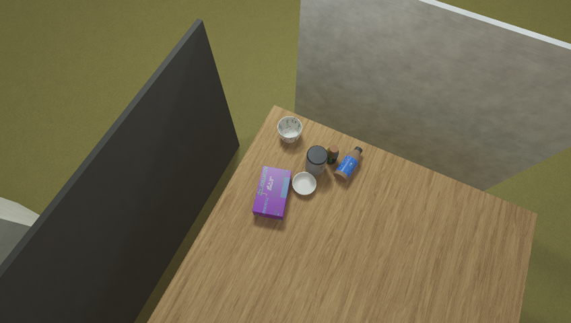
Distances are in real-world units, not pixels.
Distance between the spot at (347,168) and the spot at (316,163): 0.13 m
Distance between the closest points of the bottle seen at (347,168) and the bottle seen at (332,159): 0.02 m
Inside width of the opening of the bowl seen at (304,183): 0.08 m
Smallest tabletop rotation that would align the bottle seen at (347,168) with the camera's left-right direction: 55°
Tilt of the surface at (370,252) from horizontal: 0°
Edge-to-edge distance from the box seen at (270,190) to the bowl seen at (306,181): 0.01 m
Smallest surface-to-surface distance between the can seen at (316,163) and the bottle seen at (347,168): 0.04 m
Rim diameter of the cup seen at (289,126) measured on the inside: 0.09 m
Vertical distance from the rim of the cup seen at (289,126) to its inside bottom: 0.06 m
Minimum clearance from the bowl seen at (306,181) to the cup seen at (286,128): 0.13 m
